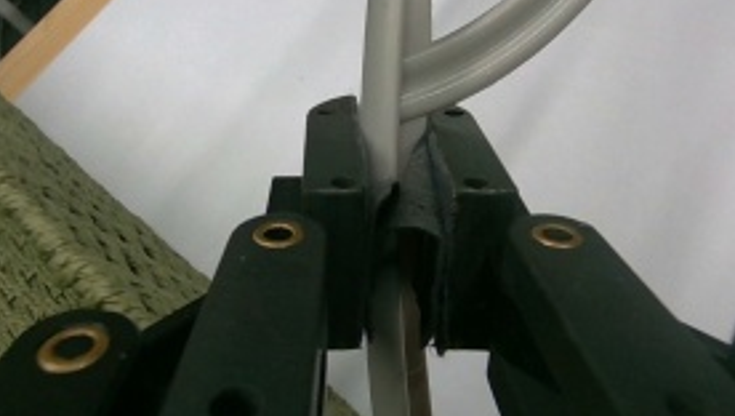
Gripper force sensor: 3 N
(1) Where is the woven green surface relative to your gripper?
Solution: The woven green surface is to the left of the gripper, partly behind it.
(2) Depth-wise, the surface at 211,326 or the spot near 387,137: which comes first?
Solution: The surface at 211,326
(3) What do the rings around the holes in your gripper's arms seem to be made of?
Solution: They seem to be made of a brass-coloured metal.
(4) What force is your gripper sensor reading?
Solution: The gripper force sensor reads 3 N.
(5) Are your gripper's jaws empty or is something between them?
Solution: Something is between them: a pale grey piece with a curved branch.
